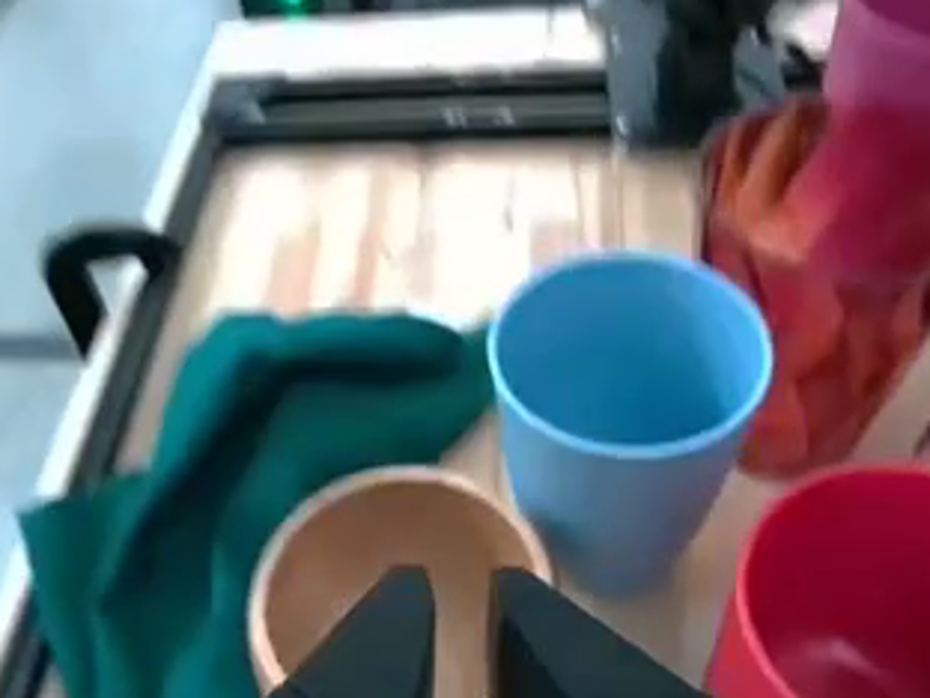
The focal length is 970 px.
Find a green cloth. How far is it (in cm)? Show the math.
Pixel: (314, 398)
Edge pixels: (63, 688), (434, 322)
Apparent size = √((434 − 63)² + (688 − 322)²) = 521 px
Real size ≈ 28.5 cm
Depth = focal length × real size / apparent size = 970 × 28.5 / 521 = 53.1 cm
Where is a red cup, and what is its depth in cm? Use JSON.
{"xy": [919, 657], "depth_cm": 28.6}
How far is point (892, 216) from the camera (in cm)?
31.1
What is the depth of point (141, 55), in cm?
261.0
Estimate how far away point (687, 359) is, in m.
0.303
